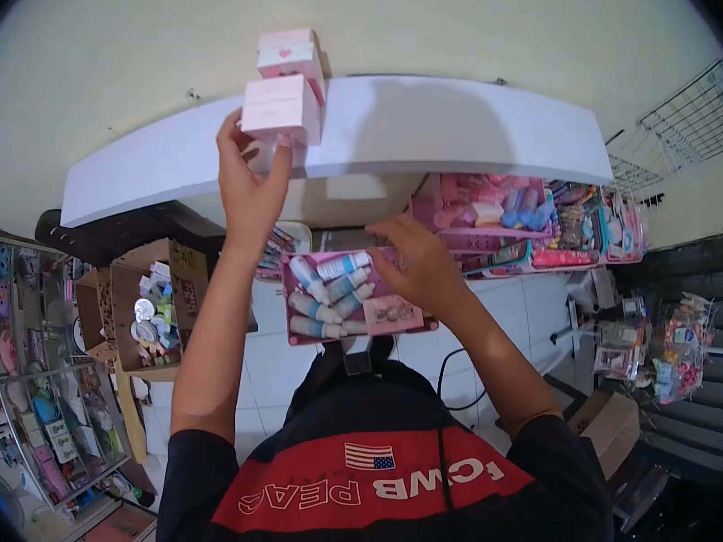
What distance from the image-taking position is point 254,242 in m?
0.285

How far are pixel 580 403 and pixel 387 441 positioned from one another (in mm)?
1311

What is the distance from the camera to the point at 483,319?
31.4 cm

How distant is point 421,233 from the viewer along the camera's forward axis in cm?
32.2

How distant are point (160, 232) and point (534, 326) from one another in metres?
1.859

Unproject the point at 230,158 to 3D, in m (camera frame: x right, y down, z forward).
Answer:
(-0.138, -0.119, 0.255)

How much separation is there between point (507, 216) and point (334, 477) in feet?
1.922

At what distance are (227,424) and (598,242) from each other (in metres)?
1.150

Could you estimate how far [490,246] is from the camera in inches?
33.38

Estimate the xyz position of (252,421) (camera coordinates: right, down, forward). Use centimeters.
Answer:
(-56.7, 79.4, 122.7)

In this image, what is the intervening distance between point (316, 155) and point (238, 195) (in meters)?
0.126

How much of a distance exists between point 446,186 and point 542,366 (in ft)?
4.693

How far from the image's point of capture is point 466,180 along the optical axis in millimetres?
567

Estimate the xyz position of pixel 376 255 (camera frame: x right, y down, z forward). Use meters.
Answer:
(0.019, -0.020, 0.349)

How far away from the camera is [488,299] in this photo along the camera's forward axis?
1534mm

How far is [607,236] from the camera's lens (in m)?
0.727

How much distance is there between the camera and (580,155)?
319mm

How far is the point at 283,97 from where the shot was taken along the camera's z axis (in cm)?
23.7
